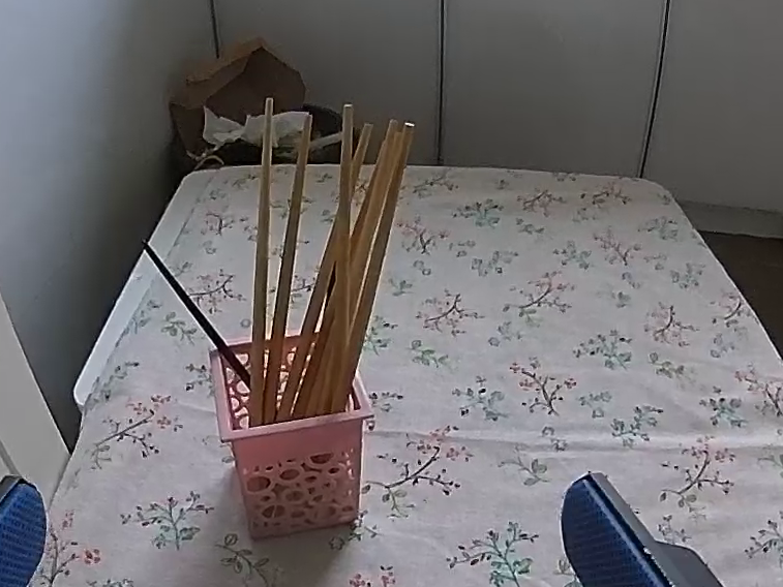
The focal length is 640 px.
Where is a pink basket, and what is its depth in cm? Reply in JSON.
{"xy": [298, 472], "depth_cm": 34.1}
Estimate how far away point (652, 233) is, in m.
0.606
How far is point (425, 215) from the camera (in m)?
0.648
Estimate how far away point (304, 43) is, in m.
1.046
